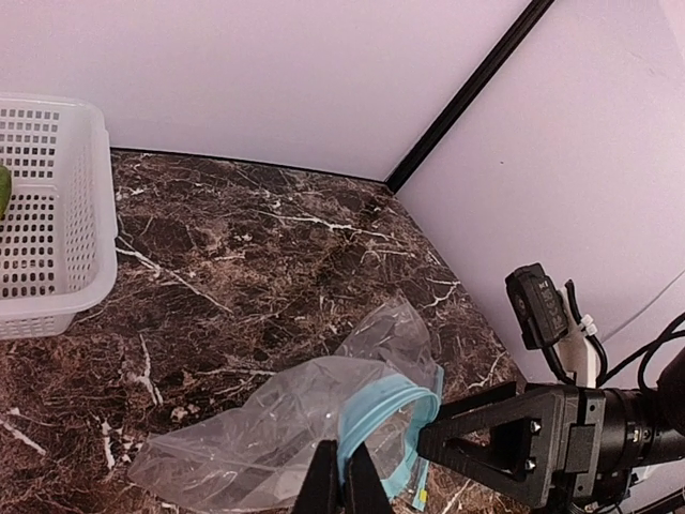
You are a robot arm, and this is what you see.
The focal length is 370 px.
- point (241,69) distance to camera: 19 inches
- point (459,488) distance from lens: 15 inches
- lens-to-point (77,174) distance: 12 inches
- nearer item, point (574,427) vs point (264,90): point (574,427)
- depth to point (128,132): 18 inches
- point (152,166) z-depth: 18 inches
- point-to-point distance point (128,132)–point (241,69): 8 inches
